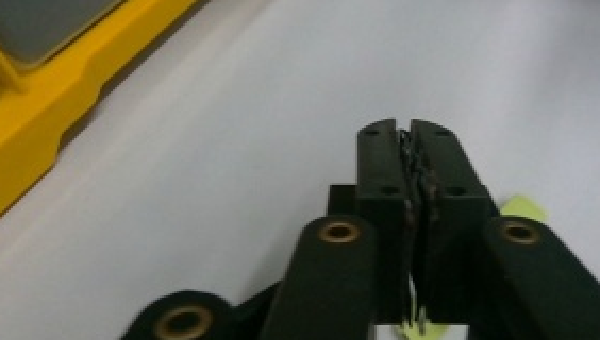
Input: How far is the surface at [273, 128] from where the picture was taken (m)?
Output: Estimated at 0.187 m.
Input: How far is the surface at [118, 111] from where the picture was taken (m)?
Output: Estimated at 0.196 m.
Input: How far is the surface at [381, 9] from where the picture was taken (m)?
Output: Estimated at 0.226 m.
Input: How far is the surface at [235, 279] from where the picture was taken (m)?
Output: Estimated at 0.153 m.
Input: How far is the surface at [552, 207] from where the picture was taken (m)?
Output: Estimated at 0.159 m.
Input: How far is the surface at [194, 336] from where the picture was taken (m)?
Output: Estimated at 0.058 m.
